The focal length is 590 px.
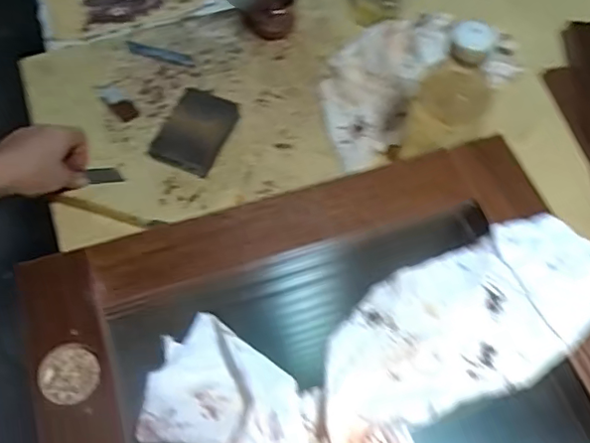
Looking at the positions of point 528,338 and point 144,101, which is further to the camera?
point 144,101

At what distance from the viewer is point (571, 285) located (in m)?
0.357

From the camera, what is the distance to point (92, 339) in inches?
13.75

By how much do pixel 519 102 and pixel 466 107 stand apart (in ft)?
0.679

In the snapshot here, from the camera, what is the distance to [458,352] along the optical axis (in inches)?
13.84

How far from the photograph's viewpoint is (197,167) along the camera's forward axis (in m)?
0.669

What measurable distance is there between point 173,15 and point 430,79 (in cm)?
41.8

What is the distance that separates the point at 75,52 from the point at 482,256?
0.618 meters

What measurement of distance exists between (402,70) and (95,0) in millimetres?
450

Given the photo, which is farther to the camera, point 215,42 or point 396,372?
point 215,42

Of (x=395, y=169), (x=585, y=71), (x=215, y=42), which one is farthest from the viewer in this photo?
(x=215, y=42)

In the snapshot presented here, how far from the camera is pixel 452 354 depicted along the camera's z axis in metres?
0.350

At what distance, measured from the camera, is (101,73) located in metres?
0.767

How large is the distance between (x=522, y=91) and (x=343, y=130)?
0.758 ft

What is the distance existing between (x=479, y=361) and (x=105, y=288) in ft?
0.758

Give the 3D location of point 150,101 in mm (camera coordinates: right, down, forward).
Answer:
(-180, -149, 730)

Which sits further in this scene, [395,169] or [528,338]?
[395,169]

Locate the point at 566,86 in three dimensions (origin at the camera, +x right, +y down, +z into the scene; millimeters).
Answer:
(329, -163, 710)

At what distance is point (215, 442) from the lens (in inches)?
11.91

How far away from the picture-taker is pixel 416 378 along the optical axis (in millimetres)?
339

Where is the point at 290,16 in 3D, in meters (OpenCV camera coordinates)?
(-0.006, -0.261, 0.747)

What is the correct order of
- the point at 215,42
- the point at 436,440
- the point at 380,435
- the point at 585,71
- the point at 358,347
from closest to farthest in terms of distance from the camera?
1. the point at 380,435
2. the point at 358,347
3. the point at 436,440
4. the point at 585,71
5. the point at 215,42

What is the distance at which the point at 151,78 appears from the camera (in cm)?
74.6
